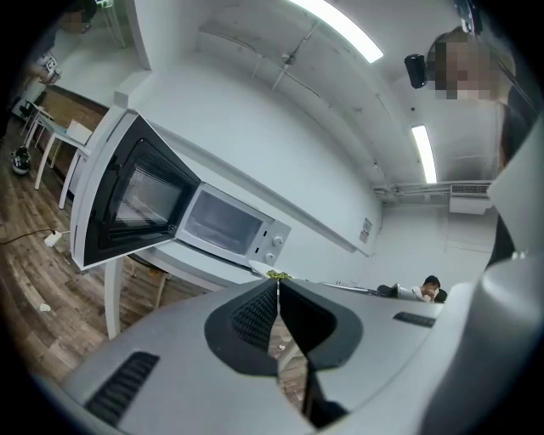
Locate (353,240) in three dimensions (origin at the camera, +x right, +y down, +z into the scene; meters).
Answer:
(1.724, 0.518, 2.498)

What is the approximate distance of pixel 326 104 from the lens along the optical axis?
59.98 inches

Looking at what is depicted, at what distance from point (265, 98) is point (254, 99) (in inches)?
7.82

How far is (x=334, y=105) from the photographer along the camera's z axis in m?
1.572

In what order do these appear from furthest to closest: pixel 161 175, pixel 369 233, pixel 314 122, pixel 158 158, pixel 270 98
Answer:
1. pixel 369 233
2. pixel 314 122
3. pixel 270 98
4. pixel 161 175
5. pixel 158 158

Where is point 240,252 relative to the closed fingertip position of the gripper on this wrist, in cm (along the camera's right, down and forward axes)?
(-15.6, 10.7, 44.3)

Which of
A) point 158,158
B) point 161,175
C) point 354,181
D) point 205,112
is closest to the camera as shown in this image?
point 158,158

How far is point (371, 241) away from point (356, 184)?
5.116 ft

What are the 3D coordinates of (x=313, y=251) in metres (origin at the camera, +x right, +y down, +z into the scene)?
(0.713, 0.611, 2.201)

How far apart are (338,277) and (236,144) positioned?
3175mm

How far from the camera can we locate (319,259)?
226.5cm

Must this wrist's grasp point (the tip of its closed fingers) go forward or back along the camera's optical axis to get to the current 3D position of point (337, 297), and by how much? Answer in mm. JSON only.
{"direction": "back", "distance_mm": 42}

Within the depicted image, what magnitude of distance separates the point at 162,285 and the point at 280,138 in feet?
6.994

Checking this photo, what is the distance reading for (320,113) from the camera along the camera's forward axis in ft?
5.849

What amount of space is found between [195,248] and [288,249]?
1702mm

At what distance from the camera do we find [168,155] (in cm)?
19.7

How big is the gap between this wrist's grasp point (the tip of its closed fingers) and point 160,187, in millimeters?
310

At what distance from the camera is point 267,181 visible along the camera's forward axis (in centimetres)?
170.4

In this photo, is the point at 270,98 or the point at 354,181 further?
the point at 354,181

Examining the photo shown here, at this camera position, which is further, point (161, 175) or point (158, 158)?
point (161, 175)

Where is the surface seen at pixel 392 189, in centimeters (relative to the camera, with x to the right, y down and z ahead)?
(281.2, -66.3, 236.7)

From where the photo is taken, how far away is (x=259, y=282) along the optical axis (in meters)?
0.098

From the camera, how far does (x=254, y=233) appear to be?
556 millimetres

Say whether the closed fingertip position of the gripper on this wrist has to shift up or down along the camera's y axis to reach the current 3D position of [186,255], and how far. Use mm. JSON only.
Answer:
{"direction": "down", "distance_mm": 76}

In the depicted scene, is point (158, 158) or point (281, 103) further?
point (281, 103)

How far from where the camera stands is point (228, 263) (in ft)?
1.609

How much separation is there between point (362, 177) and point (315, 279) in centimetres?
244.2
